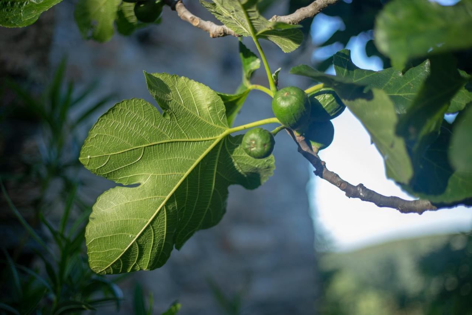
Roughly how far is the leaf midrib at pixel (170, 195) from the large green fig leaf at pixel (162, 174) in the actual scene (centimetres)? They're about 1.9 cm apart.
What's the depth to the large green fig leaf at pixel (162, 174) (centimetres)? Estimated at 41.2 cm.
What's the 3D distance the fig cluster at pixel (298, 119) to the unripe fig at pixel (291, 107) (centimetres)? Around 1.2 cm, point to point.
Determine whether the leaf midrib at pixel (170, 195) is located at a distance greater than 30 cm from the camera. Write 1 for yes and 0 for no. 1
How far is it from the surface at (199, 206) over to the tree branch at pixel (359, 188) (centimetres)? Straight line: 14.5 cm.
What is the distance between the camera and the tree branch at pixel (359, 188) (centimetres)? 38.5 cm.
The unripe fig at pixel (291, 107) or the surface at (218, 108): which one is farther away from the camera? Looks like the surface at (218, 108).
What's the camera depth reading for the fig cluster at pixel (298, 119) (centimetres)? That's 36.7 cm.
